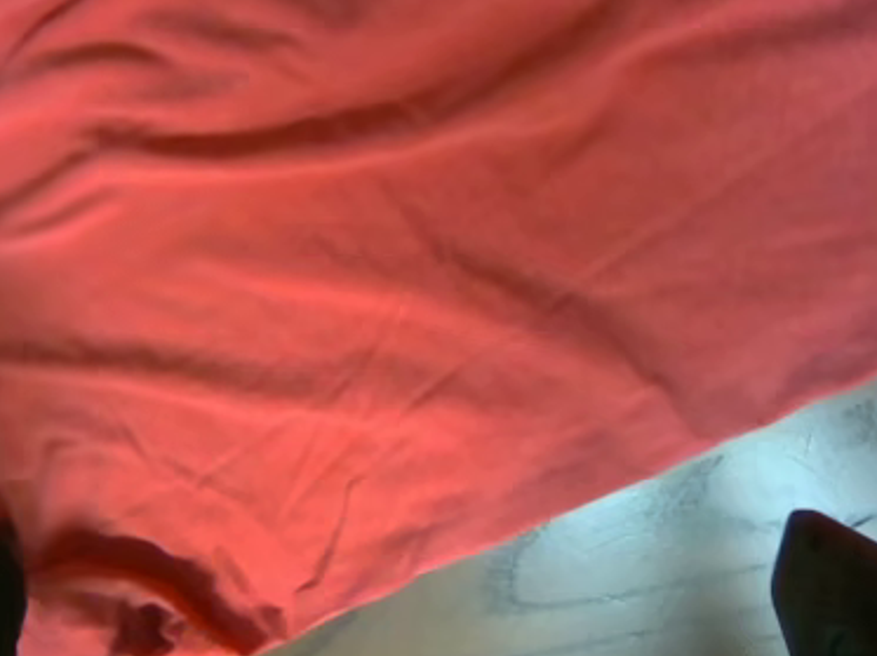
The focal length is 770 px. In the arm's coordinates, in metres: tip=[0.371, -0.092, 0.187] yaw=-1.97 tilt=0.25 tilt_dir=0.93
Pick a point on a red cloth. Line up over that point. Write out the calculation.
Red cloth: at (271, 219)
Going straight down, the gripper lands at: (531, 202)
Error right in the image ≈ -0.101 m
Error up in the image ≈ -0.015 m
Image right, in the arm's axes = (cos(yaw), sin(yaw)) = (cos(-1.97), sin(-1.97)) = (-0.389, -0.921)
Image up, in the arm's axes = (-sin(yaw), cos(yaw)) = (0.921, -0.389)
Move = error right × image right + error up × image up = -0.101 × (-0.389, -0.921) + (-0.015) × (0.921, -0.389) = (0.025, 0.099) m
Goal = tip + move = (0.371, -0.092) + (0.025, 0.099) = (0.396, 0.007) m
Length of the move = √(0.025² + 0.099²) = 0.102 m
Lined up to begin with (within 0.02 m)? 0.102 ≥ 0.02, so no
